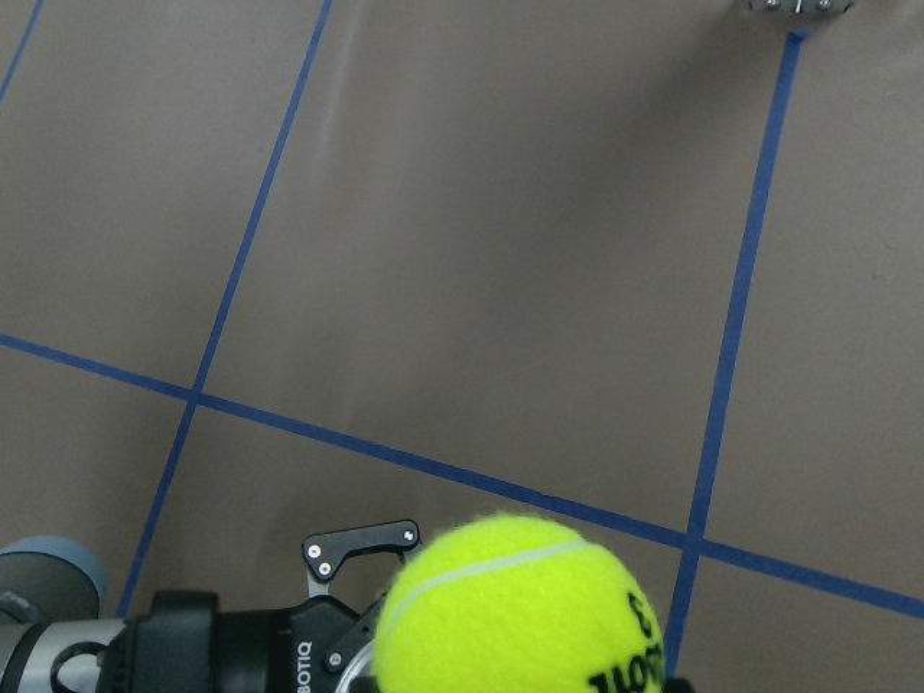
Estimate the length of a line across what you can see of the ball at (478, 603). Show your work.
Physical size: about 5.4 cm
Edge pixels: (384, 603), (648, 603)
Size in pixels = 648 - 384 = 264 px
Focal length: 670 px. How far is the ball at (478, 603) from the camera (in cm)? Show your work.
Depth = focal length * physical size / size in pixels = 670 * 5.4 / 264 = 13.7 cm
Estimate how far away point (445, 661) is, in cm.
12.3
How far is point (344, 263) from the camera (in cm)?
54.2
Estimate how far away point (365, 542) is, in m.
0.351
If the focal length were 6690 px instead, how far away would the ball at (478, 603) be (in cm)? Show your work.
Depth = focal length * physical size / size in pixels = 6690 * 5.4 / 264 = 136.8 cm
